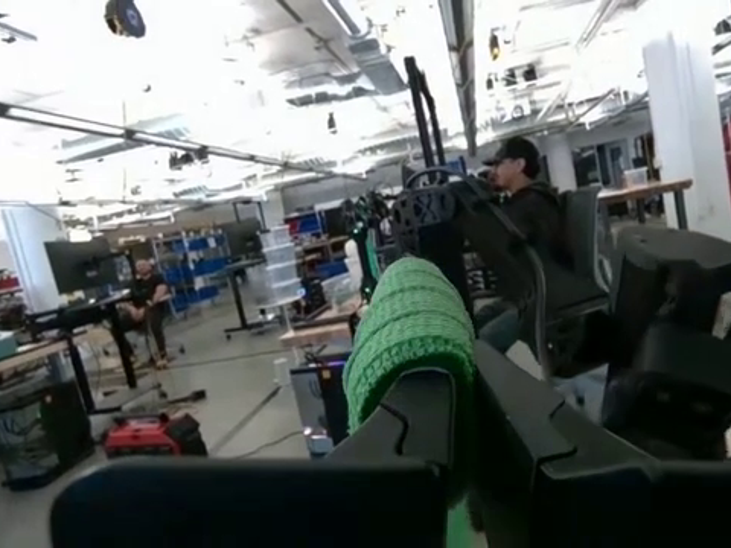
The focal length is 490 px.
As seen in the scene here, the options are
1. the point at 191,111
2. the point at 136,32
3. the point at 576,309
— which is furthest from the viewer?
the point at 191,111

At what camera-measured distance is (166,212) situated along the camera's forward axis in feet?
18.102

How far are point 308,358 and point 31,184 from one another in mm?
3850

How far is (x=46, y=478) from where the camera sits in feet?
10.544

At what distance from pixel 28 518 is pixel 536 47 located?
5397 millimetres

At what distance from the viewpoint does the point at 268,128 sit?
17.524ft

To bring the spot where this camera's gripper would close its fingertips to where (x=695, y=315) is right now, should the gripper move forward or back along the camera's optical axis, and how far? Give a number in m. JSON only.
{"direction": "forward", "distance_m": 0.162}

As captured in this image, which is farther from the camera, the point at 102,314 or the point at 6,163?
the point at 6,163

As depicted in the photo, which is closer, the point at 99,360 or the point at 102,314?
the point at 102,314

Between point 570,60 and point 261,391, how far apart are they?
4.298 meters

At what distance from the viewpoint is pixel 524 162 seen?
2486mm

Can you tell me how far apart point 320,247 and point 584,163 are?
2.872 metres

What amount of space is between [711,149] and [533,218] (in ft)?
9.172

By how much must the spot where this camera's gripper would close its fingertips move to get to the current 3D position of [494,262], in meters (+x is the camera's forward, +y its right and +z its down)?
(0.341, 0.100, -0.030)

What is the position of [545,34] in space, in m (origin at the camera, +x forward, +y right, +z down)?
(4.632, 1.752, -2.325)

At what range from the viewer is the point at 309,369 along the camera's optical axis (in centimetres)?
256.8

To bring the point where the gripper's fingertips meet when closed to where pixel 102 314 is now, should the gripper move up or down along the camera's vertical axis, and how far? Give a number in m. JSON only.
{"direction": "down", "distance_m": 0.300}

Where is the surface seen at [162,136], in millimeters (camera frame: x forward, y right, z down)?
(5030, -1981, -1352)

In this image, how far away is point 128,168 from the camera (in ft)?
17.346

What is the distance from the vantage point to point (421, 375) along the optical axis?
0.277 feet

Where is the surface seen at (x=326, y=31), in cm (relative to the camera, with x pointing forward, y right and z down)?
(450.8, -34.1, -219.6)

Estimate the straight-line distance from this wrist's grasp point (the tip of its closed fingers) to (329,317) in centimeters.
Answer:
225.8

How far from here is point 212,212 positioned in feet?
18.227

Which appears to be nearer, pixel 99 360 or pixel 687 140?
pixel 687 140

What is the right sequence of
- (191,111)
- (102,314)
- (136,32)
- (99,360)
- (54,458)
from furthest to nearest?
(191,111)
(99,360)
(102,314)
(136,32)
(54,458)

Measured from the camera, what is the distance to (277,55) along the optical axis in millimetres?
4697

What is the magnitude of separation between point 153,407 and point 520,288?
3.996 m
